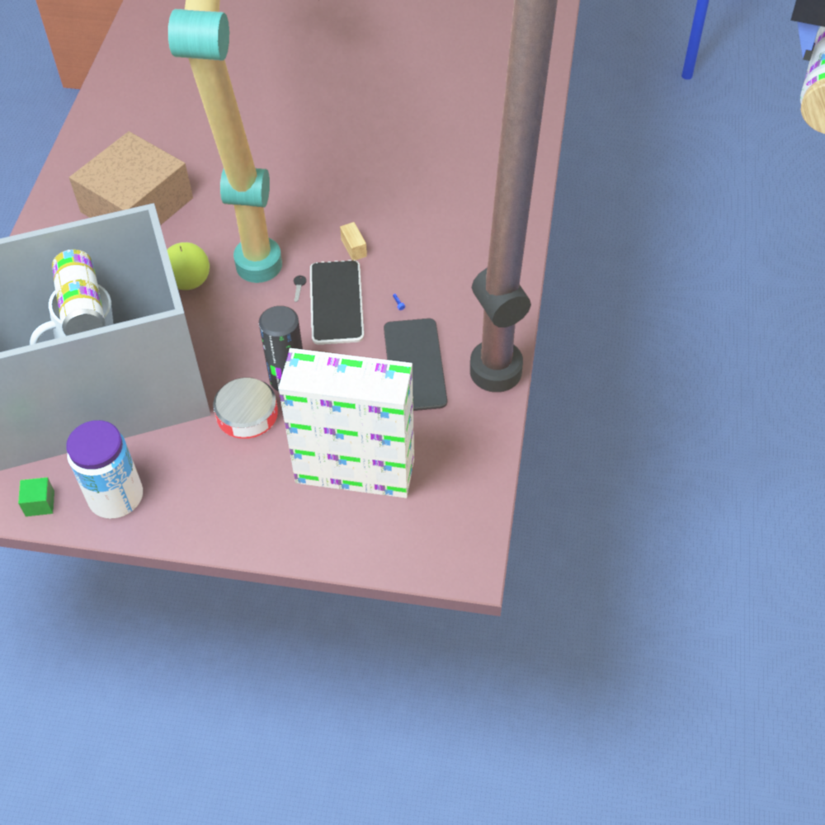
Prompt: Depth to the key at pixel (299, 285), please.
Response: Approx. 5.9 feet.

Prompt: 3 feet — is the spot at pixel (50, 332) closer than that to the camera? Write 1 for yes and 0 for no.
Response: 0

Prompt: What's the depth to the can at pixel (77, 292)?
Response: Approx. 5.0 feet.

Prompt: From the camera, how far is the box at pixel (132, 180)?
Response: Approx. 6.0 feet.

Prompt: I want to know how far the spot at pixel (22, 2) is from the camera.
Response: Approx. 10.7 feet.

